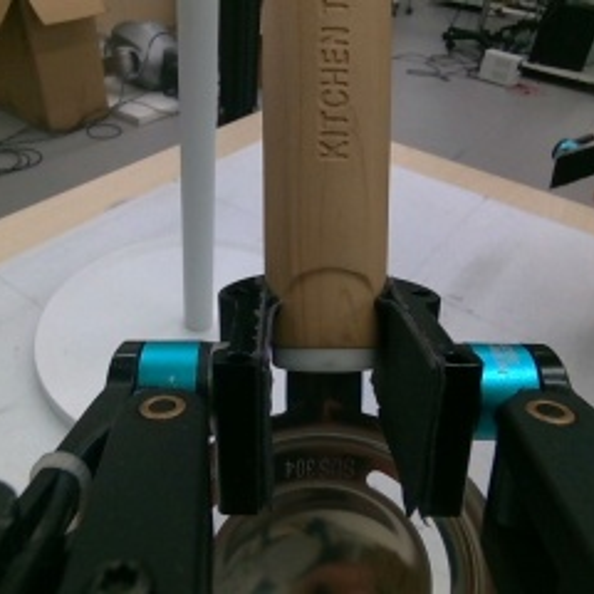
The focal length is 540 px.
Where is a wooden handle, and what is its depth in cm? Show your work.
Position in the image: (325, 35)
Opposite edges: (266, 174), (387, 174)
Size in the image = 387 - 266 = 121 px
Actual size ≈ 1.9 cm
Depth = focal length · actual size / size in the image = 540 · 1.9 / 121 = 8.5 cm
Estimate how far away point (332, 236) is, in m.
0.083
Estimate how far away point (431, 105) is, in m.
2.716
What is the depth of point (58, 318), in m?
0.354
